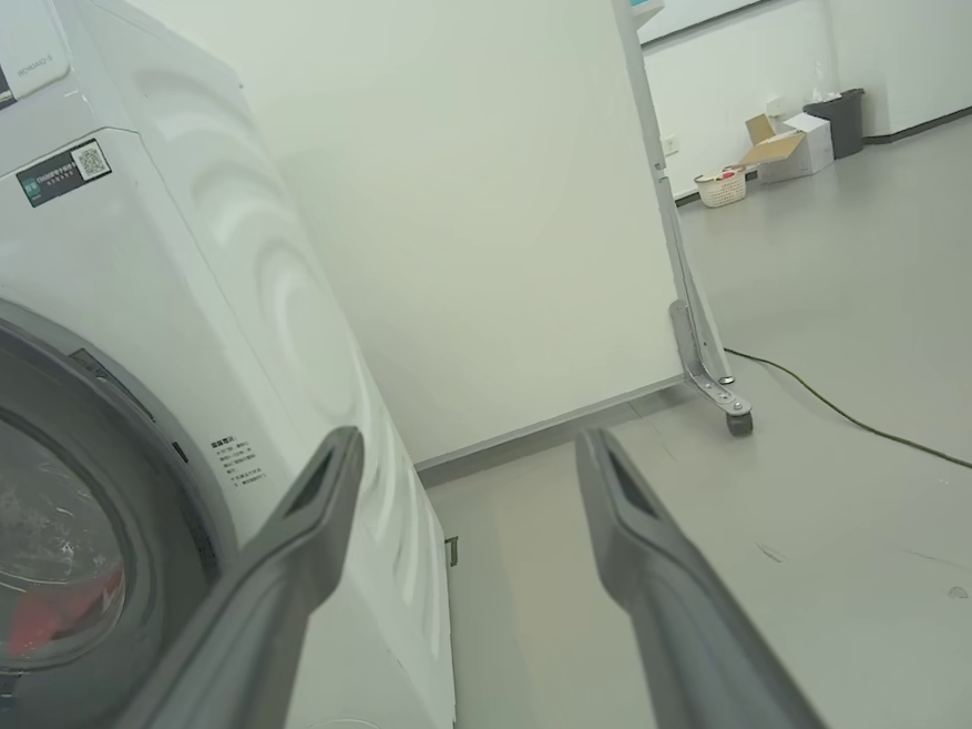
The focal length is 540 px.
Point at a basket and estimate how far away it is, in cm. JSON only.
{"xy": [722, 184], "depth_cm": 251.3}
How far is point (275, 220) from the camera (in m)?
0.637
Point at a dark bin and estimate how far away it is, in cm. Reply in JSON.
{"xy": [840, 109], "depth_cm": 226.2}
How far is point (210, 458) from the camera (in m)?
0.447
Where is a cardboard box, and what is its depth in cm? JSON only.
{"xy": [790, 153], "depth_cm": 236.7}
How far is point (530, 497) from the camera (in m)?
1.030
